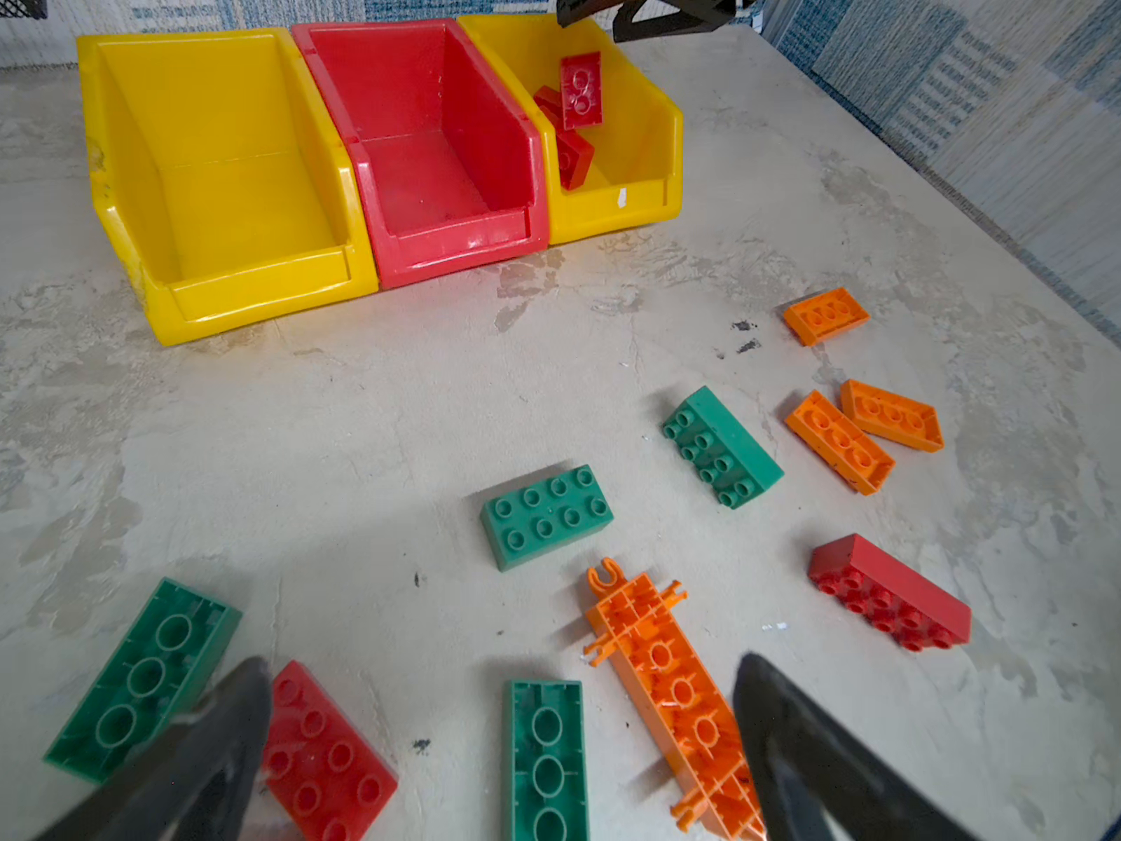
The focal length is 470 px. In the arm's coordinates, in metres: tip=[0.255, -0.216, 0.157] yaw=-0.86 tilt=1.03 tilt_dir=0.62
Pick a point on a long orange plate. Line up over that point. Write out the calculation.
Long orange plate: pixel (670, 692)
Going straight down, the gripper lands at: (448, 702)
Gap right in the image ≈ 0.098 m
Gap up in the image ≈ 0.002 m
Image right, in the arm's axes = (cos(yaw), sin(yaw)) = (cos(-0.86), sin(-0.86)) = (0.652, -0.758)
Image up, in the arm's axes = (-sin(yaw), cos(yaw)) = (0.758, 0.652)
Move = gap right × image right + gap up × image up = 0.098 × (0.652, -0.758) + 0.002 × (0.758, 0.652) = (0.065, -0.073) m
Goal = tip + move = (0.255, -0.216) + (0.065, -0.073) = (0.320, -0.289) m
Length of the move = √(0.065² + (-0.073)²) = 0.098 m
Already lined up (within 0.02 m)? 0.098 ≥ 0.02, so no
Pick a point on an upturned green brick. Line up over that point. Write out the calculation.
Upturned green brick: pixel (547, 757)
Going straight down, the gripper lands at: (448, 702)
Gap right in the image ≈ 0.040 m
Gap up in the image ≈ -0.019 m
Image right, in the arm's axes = (cos(yaw), sin(yaw)) = (cos(-0.86), sin(-0.86)) = (0.652, -0.758)
Image up, in the arm's axes = (-sin(yaw), cos(yaw)) = (0.758, 0.652)
Move = gap right × image right + gap up × image up = 0.040 × (0.652, -0.758) + (-0.019) × (0.758, 0.652) = (0.012, -0.043) m
Goal = tip + move = (0.255, -0.216) + (0.012, -0.043) = (0.267, -0.259) m
Length of the move = √(0.012² + (-0.043)²) = 0.045 m
Already lined up (within 0.02 m)? 0.045 ≥ 0.02, so no
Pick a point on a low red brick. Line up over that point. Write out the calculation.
Low red brick: pixel (328, 750)
Going straight down, the gripper lands at: (448, 702)
Gap right in the image ≈ -0.046 m
Gap up in the image ≈ -0.016 m
Image right, in the arm's axes = (cos(yaw), sin(yaw)) = (cos(-0.86), sin(-0.86)) = (0.652, -0.758)
Image up, in the arm's axes = (-sin(yaw), cos(yaw)) = (0.758, 0.652)
Move = gap right × image right + gap up × image up = -0.046 × (0.652, -0.758) + (-0.016) × (0.758, 0.652) = (-0.042, 0.024) m
Goal = tip + move = (0.255, -0.216) + (-0.042, 0.024) = (0.213, -0.192) m
Length of the move = √((-0.042)² + 0.024²) = 0.048 m
Already lined up (within 0.02 m)? 0.048 ≥ 0.02, so no
